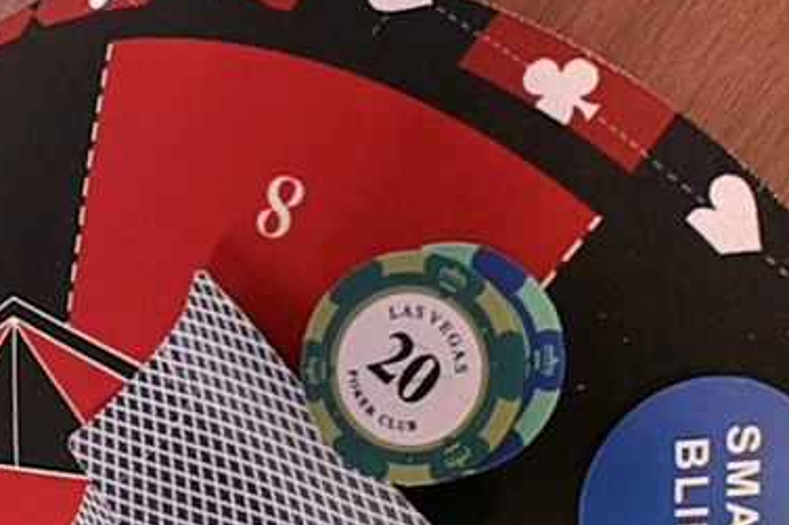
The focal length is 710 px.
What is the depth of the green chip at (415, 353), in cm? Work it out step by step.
True span ≈ 3.9 cm
Endpoints: (415, 252), (415, 484)
Apparent span = 484 − 252 = 232 px
Depth = focal length × true span ÷ apparent span = 710 × 3.9 ÷ 232 = 11.9 cm
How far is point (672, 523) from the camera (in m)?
0.11
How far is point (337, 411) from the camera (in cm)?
12.2
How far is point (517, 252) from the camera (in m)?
0.13
